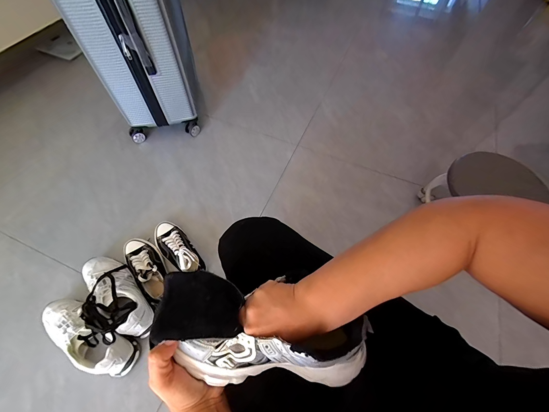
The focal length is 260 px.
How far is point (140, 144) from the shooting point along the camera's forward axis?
111.9 centimetres

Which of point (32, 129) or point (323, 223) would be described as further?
point (32, 129)

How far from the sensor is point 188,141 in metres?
1.156

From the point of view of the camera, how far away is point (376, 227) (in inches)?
36.69

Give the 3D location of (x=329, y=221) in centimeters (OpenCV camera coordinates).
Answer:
(20.3, 5.8, 94.7)

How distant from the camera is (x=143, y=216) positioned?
944mm

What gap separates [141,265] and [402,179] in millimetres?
999

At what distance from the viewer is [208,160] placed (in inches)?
43.06

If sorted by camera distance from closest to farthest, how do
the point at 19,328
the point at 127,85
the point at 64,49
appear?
the point at 19,328 < the point at 127,85 < the point at 64,49

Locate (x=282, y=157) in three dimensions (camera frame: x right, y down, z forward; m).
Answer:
(0.032, -0.208, 1.104)

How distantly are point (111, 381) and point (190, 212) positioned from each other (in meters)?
0.522

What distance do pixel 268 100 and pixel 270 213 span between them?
687 millimetres

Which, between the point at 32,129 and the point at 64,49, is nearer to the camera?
the point at 32,129

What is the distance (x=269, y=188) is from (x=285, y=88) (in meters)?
0.669

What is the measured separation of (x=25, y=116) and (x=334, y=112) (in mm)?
1537

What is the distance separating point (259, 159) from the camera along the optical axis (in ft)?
3.554

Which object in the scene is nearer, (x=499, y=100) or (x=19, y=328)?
(x=19, y=328)

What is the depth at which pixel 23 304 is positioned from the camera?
2.436 ft

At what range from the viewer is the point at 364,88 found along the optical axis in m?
1.292

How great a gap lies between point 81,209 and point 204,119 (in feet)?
2.106

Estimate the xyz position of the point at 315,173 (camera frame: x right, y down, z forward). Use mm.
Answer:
(170, -137, 1072)

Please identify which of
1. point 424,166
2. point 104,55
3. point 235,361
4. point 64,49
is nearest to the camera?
point 235,361

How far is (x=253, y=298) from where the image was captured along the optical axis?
0.958 feet
